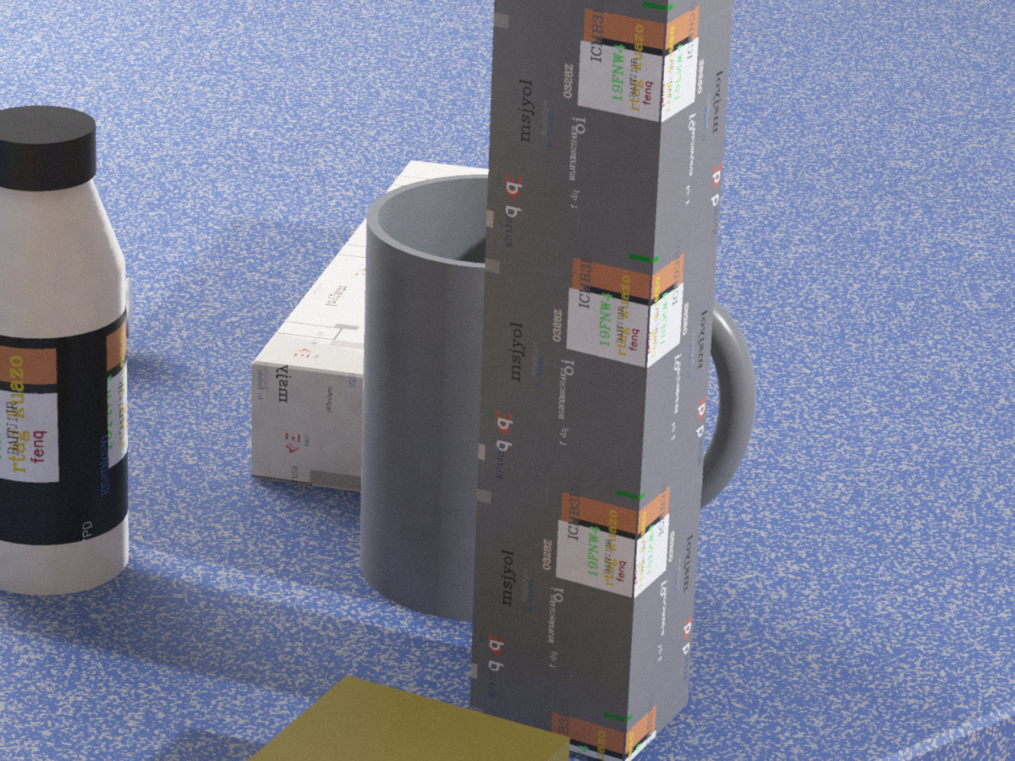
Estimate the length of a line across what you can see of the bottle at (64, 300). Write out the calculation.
Physical size ≈ 13.1 cm
Endpoints: (64, 107), (64, 593)
Apparent size = 593 − 107 = 486 px
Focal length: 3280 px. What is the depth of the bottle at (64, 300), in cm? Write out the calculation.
Depth = focal length × physical size ÷ apparent size = 3280 × 13.1 ÷ 486 = 88.4 cm
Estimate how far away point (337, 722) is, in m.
0.774
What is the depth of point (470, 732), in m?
0.772
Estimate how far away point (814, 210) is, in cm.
117.0
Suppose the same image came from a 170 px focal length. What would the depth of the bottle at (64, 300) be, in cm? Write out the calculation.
Depth = focal length × physical size ÷ apparent size = 170 × 13.1 ÷ 486 = 4.6 cm
